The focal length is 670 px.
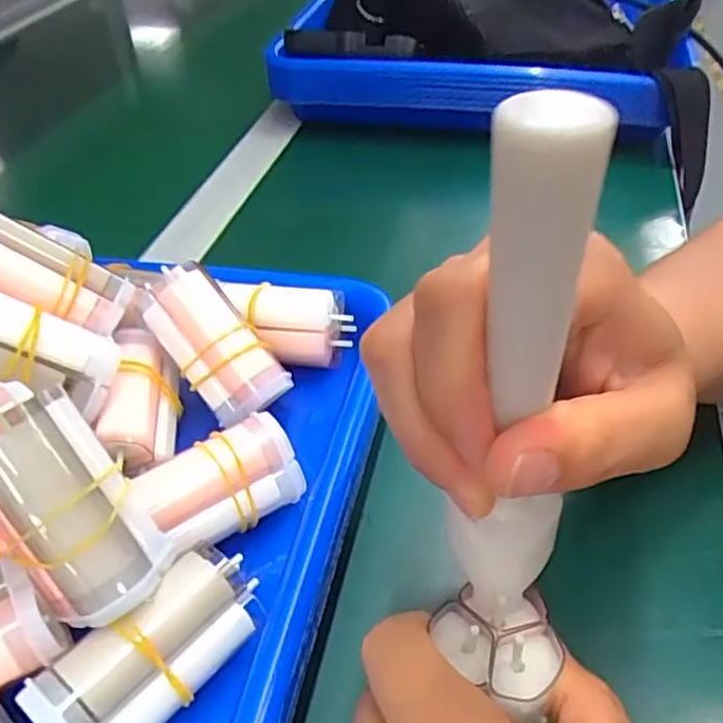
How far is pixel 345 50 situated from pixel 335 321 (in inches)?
12.15

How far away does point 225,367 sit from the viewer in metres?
0.268

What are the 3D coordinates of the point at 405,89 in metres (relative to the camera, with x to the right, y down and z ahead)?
(0.033, -0.205, 0.522)

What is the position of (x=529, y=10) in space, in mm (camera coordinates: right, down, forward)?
(133, -277, 546)

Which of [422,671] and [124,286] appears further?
[124,286]

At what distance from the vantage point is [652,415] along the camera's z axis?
0.519ft

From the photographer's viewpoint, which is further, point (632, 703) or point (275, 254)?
point (275, 254)

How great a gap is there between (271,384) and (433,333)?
0.140m

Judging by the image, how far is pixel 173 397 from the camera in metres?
0.277

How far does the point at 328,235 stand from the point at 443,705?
1.599 ft

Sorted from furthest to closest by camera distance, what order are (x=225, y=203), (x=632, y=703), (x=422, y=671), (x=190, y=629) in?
(x=225, y=203), (x=632, y=703), (x=190, y=629), (x=422, y=671)

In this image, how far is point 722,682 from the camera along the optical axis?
0.751ft

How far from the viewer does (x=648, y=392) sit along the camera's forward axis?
16.3 cm

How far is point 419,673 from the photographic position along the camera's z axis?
146 millimetres

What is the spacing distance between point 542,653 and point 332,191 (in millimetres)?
448

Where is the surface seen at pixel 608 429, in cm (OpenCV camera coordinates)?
(5.5, 1.5, 14.8)

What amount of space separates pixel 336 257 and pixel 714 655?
1.463 feet

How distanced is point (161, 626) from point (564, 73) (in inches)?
17.90

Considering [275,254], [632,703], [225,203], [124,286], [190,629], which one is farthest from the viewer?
[275,254]

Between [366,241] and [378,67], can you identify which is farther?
[366,241]

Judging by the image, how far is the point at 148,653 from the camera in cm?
18.6

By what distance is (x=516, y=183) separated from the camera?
0.111 meters

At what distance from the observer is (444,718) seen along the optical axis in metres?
0.133
